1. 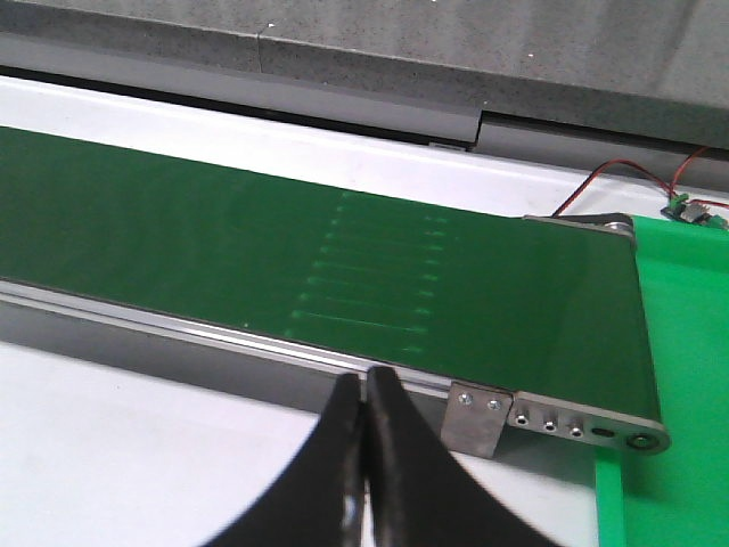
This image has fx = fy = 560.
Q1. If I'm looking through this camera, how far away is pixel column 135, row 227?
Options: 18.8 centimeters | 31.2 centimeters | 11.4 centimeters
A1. 31.2 centimeters

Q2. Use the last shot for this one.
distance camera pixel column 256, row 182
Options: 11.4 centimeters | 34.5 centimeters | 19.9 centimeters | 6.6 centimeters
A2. 34.5 centimeters

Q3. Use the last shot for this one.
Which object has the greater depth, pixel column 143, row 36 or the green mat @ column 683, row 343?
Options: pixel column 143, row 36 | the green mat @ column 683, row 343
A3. pixel column 143, row 36

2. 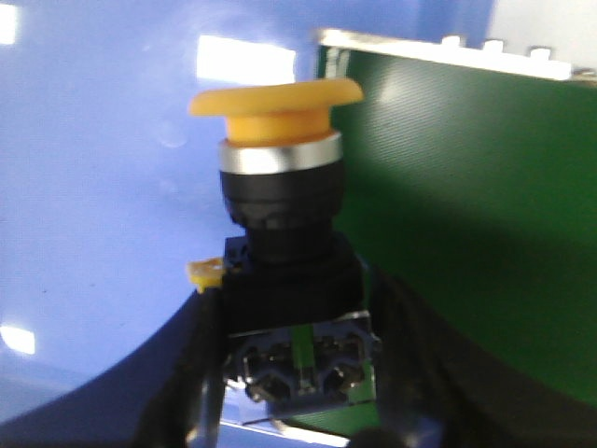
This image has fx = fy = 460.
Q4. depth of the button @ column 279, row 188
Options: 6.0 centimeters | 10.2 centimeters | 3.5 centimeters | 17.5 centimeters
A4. 10.2 centimeters

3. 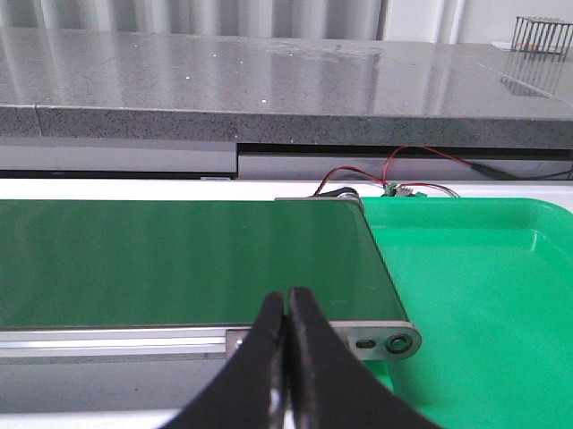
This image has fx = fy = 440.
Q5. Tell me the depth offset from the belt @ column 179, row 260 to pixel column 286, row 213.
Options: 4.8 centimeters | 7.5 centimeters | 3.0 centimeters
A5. 4.8 centimeters

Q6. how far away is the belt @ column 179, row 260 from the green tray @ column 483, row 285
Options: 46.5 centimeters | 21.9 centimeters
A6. 21.9 centimeters

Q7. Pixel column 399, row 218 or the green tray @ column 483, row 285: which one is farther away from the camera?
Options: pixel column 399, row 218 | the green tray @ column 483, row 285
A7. pixel column 399, row 218

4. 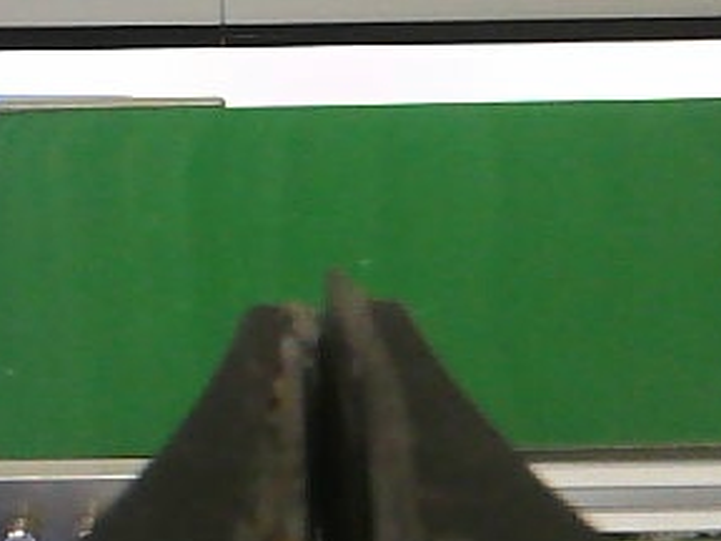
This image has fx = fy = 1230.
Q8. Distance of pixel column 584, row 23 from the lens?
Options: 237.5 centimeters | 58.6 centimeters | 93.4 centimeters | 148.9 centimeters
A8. 58.6 centimeters

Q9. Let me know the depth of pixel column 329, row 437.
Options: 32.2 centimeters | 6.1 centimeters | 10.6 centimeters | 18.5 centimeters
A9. 10.6 centimeters

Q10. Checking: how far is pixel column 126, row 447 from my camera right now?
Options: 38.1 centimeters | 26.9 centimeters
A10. 26.9 centimeters

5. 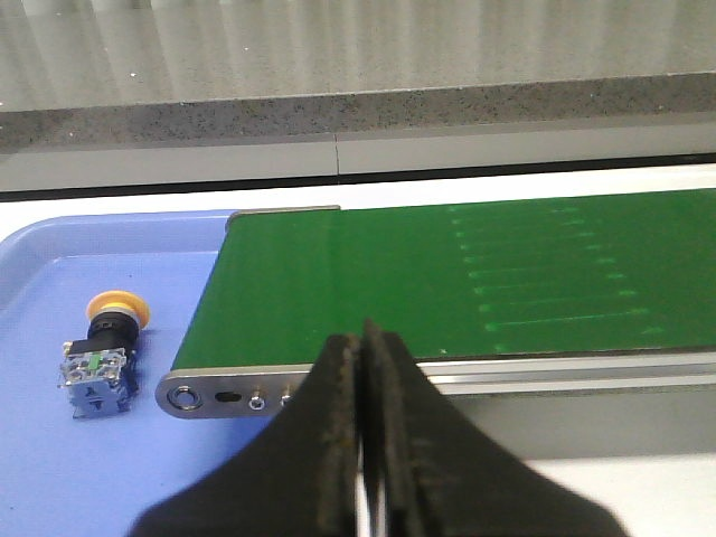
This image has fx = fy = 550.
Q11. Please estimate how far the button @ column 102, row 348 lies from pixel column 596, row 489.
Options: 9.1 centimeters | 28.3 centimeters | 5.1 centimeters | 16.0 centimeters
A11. 28.3 centimeters

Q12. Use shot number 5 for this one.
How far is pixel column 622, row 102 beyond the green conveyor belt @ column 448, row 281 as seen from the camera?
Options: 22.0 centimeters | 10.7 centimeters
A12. 22.0 centimeters

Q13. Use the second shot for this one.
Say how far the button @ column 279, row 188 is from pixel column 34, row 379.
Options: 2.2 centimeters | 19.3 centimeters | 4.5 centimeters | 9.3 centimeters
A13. 19.3 centimeters

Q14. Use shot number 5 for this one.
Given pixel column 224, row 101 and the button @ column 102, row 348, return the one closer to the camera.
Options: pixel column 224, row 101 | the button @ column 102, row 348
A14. the button @ column 102, row 348

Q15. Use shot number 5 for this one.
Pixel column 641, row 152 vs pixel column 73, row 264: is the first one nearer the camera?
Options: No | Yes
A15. No

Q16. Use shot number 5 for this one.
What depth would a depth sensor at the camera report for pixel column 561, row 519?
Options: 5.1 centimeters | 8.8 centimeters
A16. 5.1 centimeters

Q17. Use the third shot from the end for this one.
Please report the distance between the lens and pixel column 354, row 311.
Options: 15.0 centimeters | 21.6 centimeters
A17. 21.6 centimeters

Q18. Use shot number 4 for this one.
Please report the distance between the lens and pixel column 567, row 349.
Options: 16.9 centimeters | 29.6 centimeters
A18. 29.6 centimeters

